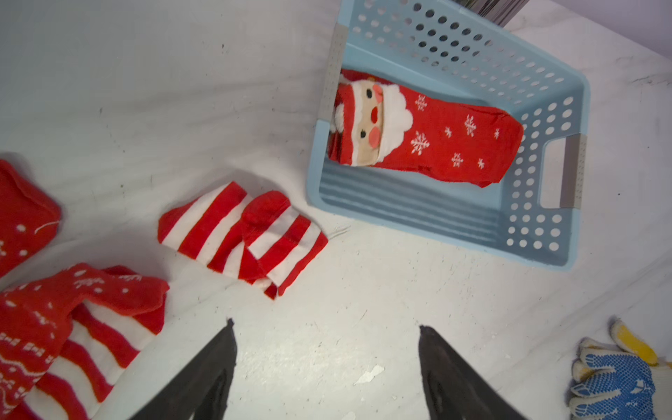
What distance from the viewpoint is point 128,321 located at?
20.4cm

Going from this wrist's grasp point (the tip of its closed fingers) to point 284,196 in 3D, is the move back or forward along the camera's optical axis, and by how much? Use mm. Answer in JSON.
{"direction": "forward", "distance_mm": 149}

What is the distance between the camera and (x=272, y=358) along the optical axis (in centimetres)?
24.4

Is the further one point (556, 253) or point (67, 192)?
point (556, 253)

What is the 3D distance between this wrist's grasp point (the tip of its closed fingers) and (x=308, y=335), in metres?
0.18

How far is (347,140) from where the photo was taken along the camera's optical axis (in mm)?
236

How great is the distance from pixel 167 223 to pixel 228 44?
0.603ft

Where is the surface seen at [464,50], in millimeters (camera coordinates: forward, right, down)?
(265, 151, -165)

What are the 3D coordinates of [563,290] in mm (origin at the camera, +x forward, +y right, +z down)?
(358, 355, 119)

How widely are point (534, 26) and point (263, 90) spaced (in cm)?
44.2

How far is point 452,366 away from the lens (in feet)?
0.25

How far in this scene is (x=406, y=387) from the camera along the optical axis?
0.921 feet

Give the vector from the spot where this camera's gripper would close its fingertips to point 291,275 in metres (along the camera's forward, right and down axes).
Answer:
(0.125, -0.037, 0.009)

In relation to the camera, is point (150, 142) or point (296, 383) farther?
point (296, 383)

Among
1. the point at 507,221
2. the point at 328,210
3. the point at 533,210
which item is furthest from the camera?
the point at 507,221

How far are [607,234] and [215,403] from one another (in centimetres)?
59.0

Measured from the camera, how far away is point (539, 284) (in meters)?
0.35

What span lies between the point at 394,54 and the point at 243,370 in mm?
367

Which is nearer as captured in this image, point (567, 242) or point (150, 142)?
point (150, 142)

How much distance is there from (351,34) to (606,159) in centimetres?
48.2

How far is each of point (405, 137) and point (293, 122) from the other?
0.12 meters

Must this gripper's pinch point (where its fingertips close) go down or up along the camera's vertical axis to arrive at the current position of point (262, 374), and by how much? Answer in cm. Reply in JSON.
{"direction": "down", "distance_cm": 11.0}

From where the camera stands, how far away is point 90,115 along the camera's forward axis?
21.7cm

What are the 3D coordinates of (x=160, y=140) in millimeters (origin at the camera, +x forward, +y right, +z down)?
(230, -167, -61)

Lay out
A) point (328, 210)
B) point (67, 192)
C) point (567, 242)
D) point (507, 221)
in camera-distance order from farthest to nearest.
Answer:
point (507, 221) > point (567, 242) > point (67, 192) > point (328, 210)

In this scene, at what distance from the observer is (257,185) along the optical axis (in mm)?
251

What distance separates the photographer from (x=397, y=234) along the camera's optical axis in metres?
0.29
